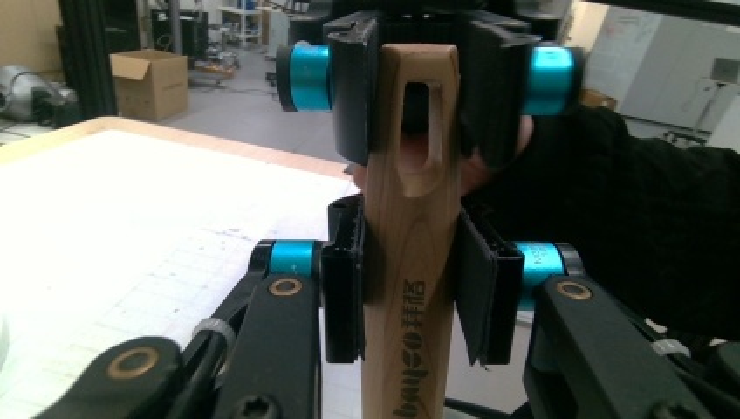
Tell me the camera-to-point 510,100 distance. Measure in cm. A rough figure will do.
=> 8
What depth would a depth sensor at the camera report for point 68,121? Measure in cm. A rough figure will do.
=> 192
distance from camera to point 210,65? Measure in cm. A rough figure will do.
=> 355
